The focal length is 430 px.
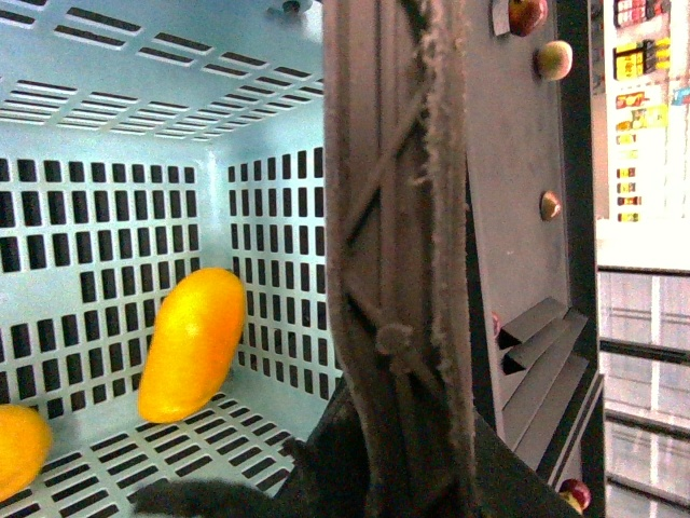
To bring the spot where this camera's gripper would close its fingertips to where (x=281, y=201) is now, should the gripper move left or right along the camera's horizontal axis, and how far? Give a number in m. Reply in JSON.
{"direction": "left", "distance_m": 0.055}

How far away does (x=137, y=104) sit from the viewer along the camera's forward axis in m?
0.247

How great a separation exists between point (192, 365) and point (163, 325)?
0.036 metres

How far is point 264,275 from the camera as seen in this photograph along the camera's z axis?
1.114ft

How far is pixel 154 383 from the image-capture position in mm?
316

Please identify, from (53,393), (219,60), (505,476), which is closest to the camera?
(505,476)

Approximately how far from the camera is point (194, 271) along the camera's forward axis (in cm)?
35.6

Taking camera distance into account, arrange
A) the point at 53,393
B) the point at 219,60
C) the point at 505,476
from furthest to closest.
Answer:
the point at 53,393 → the point at 219,60 → the point at 505,476

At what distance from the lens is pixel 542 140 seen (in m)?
1.060

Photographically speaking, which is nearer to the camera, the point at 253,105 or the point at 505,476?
the point at 505,476

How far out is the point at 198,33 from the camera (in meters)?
0.178

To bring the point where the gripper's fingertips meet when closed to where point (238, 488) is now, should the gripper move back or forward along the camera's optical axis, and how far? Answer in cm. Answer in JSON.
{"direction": "back", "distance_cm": 4.7}

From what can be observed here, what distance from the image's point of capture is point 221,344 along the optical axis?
0.334 meters

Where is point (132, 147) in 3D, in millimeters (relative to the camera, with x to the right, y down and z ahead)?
(-154, -86, 311)

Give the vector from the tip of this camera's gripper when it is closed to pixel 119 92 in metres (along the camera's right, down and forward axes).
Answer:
(-0.128, -0.113, 0.123)

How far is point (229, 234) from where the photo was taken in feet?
1.175

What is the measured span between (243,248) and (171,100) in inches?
5.21

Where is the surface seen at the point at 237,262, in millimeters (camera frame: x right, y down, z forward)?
(-89, -2, 357)

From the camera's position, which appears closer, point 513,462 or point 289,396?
point 513,462

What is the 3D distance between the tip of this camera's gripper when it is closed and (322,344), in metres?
0.211

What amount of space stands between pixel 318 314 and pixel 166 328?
11.3 centimetres

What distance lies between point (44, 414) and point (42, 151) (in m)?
0.173

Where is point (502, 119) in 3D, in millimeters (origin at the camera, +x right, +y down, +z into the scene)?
(319, -294, 864)

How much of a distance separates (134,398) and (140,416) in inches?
0.56

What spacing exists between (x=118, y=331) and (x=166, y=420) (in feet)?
0.246

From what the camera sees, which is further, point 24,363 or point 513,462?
point 24,363

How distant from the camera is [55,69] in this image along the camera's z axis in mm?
193
